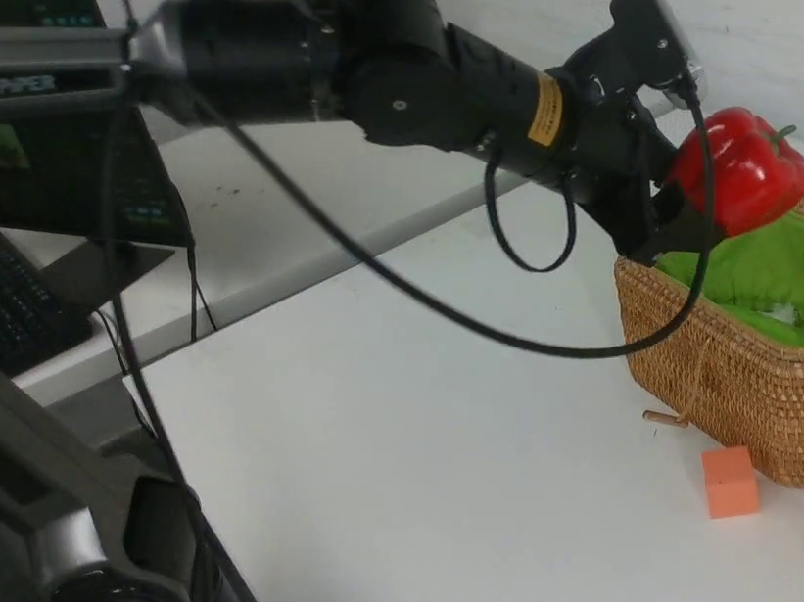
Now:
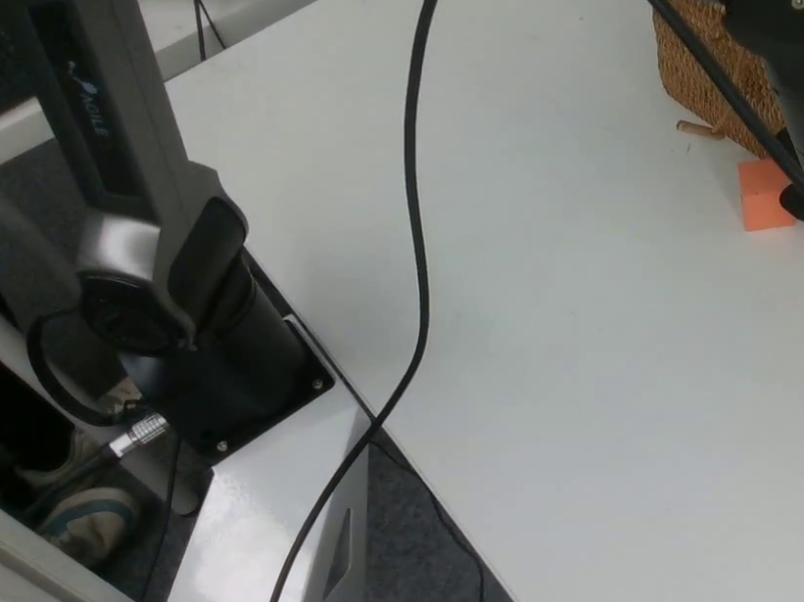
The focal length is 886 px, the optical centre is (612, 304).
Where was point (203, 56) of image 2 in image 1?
[193, 337]
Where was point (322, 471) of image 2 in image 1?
out of view
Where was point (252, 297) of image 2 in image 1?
[219, 582]
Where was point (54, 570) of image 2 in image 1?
out of view
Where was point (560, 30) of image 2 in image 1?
[535, 319]
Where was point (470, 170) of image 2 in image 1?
[444, 453]
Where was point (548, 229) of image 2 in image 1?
[518, 515]
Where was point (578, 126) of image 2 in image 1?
[550, 411]
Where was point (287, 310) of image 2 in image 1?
[249, 601]
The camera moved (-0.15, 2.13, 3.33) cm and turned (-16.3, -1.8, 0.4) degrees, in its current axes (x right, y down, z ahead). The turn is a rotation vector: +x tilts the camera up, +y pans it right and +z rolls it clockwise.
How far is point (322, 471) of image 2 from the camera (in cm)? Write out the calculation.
Match in image 1: out of view, so can't triangulate
Estimated depth ~ 57.8 cm
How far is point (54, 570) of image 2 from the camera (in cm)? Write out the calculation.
Match in image 1: out of view, so can't triangulate
Estimated depth ~ 22.2 cm
